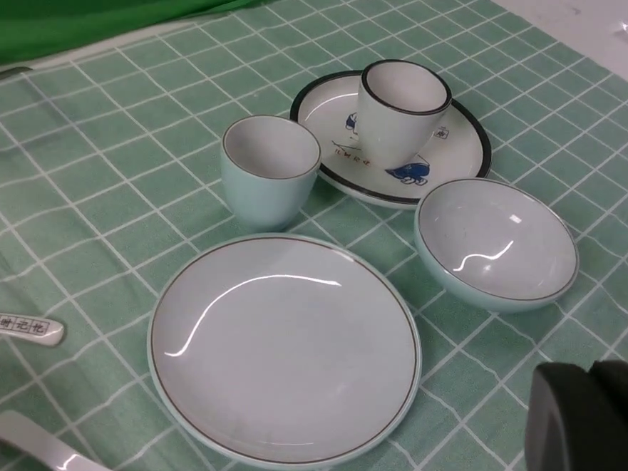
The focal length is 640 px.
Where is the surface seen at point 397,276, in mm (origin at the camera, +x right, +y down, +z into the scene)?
(66, 32, 506)

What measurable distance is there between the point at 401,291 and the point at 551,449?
395 millimetres

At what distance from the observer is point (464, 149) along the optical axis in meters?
0.600

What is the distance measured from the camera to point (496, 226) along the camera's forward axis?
0.538m

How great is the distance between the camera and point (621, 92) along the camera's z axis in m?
0.760

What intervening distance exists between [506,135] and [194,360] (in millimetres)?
412

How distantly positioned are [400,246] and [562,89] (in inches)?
13.83

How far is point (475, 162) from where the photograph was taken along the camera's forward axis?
1.921 ft

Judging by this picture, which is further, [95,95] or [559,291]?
[95,95]

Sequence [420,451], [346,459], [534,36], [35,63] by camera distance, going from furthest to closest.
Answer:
[534,36] → [35,63] → [420,451] → [346,459]

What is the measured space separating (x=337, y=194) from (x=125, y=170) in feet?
0.581

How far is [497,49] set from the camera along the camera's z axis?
77.8 cm

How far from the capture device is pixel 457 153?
0.598m

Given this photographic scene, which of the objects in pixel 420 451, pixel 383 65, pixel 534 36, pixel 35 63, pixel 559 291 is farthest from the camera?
pixel 534 36

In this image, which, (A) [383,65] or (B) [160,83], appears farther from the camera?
(B) [160,83]

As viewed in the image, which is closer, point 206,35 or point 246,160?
point 246,160

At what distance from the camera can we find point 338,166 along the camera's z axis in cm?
57.2

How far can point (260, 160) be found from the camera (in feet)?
1.638

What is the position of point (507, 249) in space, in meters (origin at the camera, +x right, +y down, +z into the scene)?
(0.161, 0.011, 0.531)

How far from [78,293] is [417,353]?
0.234m

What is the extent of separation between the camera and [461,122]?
0.619m

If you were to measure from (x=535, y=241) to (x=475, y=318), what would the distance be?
8.8 centimetres

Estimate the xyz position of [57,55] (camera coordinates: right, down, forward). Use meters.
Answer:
(-0.241, -0.170, 0.620)
